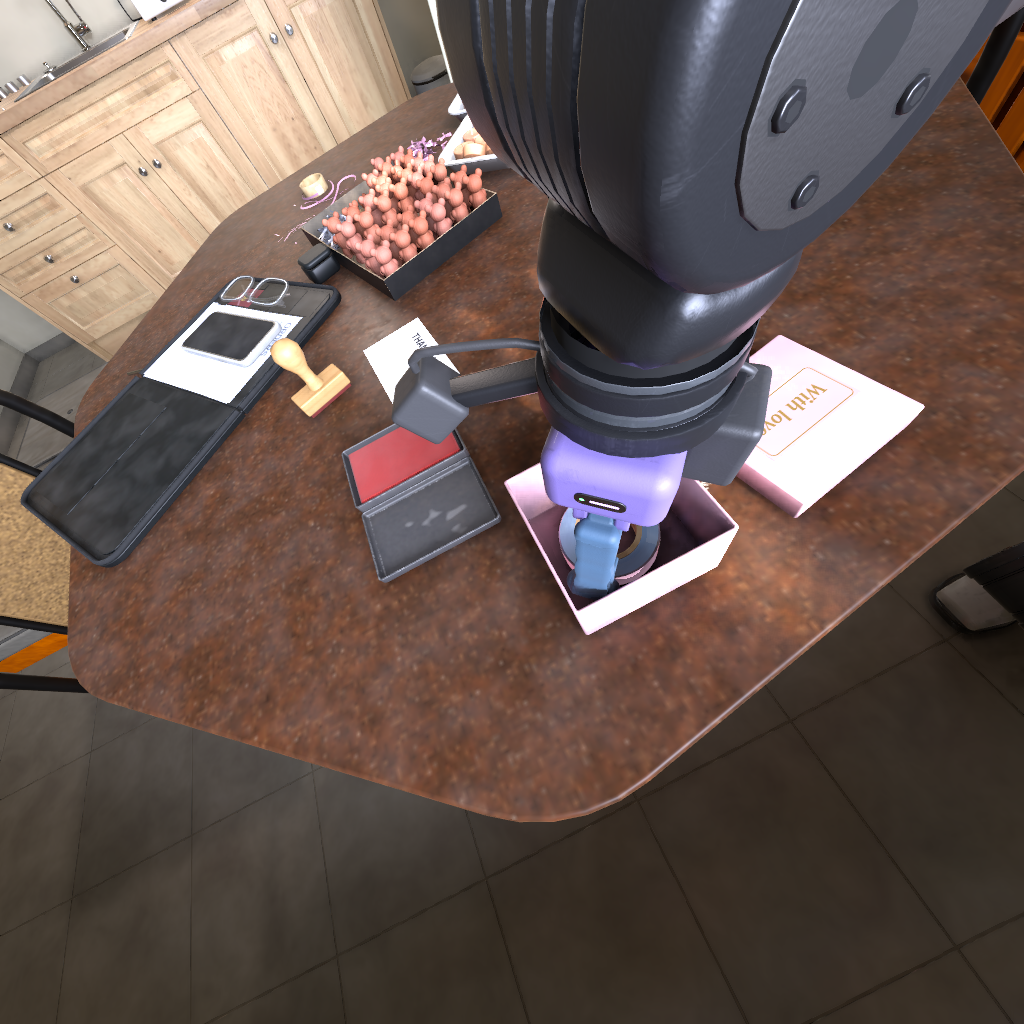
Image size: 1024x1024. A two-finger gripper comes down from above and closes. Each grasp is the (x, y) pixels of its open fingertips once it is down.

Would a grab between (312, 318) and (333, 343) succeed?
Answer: No

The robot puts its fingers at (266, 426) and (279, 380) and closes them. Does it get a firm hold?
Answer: No

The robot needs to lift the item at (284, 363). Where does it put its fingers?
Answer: [[293, 390], [304, 347]]

